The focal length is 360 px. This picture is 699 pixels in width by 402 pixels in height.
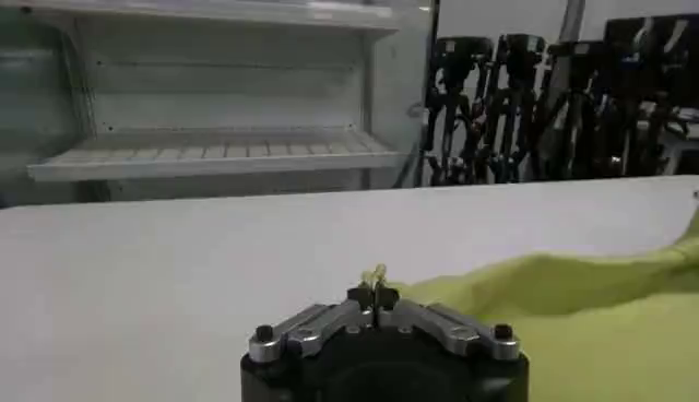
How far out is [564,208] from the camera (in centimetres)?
52.1

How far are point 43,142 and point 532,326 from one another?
1.14 metres

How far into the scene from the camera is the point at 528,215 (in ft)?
1.59

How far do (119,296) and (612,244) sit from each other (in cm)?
50.9

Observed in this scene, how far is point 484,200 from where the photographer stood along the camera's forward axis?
0.54 metres

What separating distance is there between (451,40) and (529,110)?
436 millimetres

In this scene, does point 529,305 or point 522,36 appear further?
point 522,36

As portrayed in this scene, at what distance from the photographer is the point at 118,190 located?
118.2 centimetres

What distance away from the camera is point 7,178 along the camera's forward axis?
76.1 cm

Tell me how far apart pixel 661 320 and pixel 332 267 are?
27.2 cm

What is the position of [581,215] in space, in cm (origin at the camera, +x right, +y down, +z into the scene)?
(31.7, 1.4, 49.1)

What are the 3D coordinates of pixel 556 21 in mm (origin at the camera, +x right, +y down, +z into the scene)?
(961, -860, 1667)

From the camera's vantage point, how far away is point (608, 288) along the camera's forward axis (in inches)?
11.79

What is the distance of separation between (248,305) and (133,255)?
152 mm

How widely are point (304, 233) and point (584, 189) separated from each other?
48.7 centimetres

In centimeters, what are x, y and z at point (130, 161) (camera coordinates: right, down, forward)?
(-54.1, -10.9, 88.0)

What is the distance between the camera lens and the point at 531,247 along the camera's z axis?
1.310ft

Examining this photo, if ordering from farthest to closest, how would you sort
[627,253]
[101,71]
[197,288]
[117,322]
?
[101,71] > [627,253] > [197,288] > [117,322]

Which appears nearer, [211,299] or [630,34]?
[211,299]

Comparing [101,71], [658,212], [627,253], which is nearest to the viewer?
[627,253]

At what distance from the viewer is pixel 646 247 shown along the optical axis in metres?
0.41

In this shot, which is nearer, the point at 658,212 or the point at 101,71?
the point at 658,212

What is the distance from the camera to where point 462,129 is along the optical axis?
44.98 inches
